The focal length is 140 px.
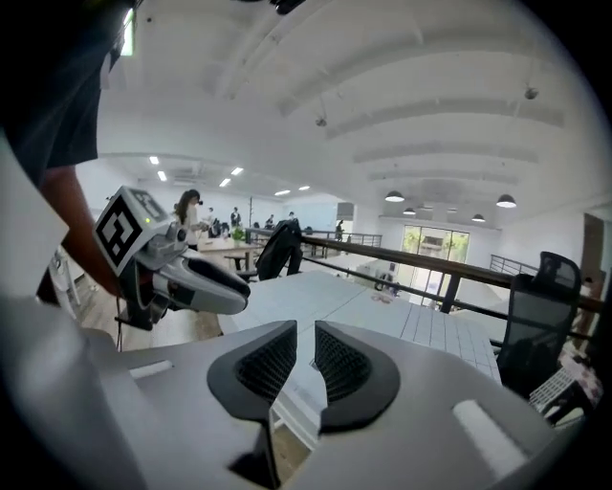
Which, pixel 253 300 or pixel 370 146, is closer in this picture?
pixel 253 300

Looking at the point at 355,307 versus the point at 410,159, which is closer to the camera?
the point at 355,307

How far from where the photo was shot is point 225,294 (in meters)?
0.138

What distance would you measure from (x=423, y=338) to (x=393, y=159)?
4337 millimetres

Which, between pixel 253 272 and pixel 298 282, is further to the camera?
pixel 253 272

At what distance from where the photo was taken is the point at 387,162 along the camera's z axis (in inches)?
132.69

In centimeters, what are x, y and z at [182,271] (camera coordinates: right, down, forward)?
(-12.8, 2.4, 12.1)

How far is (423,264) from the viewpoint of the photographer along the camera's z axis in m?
0.728

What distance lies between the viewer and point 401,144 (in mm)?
2609

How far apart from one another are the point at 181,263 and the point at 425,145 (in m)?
4.361

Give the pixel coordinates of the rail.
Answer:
(290, 421)

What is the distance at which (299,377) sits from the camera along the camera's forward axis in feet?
0.930

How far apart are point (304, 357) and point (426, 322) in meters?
0.557

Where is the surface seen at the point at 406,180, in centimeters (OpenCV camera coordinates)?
(319.1, -214.9, 378.8)

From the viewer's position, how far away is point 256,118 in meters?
2.152

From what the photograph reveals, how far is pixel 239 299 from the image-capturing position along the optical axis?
0.481 ft

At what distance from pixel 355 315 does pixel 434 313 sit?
1.440ft

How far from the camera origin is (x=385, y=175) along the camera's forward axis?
3911 millimetres
